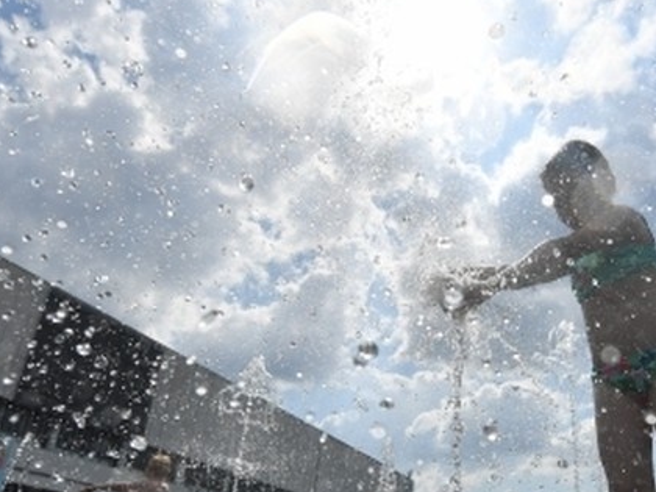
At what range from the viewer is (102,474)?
37541mm

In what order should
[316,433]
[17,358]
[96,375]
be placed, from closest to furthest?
[17,358] → [96,375] → [316,433]

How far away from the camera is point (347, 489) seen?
57059 mm

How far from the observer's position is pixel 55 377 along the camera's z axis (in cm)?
3560

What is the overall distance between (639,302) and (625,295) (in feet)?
0.23

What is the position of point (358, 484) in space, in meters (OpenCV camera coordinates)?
(2.86, 21.25, 58.72)

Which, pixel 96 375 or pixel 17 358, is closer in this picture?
pixel 17 358

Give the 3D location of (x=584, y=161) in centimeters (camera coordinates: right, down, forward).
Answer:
(131, -42, 338)

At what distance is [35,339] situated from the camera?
34.5 meters

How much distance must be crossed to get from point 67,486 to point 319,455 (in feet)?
76.7

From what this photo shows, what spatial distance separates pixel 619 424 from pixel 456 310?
93 centimetres

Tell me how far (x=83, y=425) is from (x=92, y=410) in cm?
199

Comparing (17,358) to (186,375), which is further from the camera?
(186,375)

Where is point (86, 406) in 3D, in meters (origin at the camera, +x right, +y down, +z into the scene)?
(-13.25, 9.30, 40.24)

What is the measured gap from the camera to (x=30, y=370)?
33.8 m

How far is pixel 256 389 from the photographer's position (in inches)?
1875

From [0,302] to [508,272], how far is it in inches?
1304

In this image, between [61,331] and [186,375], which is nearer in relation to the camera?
[61,331]

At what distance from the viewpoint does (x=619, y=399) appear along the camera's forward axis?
287cm

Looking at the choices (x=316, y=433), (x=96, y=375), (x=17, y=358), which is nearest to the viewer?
(x=17, y=358)

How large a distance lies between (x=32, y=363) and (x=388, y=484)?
2636 centimetres

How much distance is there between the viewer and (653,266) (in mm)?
3009

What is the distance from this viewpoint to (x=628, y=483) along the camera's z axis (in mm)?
2767
